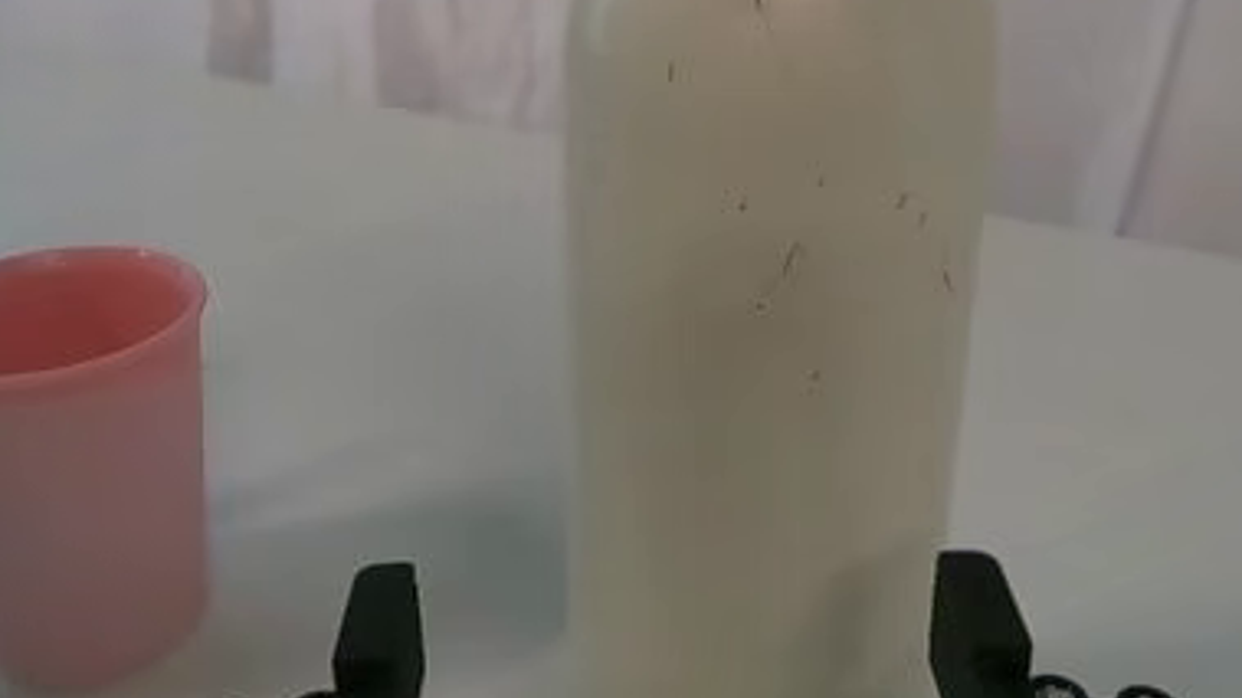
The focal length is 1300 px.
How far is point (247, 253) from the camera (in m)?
0.523
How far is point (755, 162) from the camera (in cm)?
17.4
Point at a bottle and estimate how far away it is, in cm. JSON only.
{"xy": [781, 60], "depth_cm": 17.1}
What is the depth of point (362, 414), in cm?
40.4
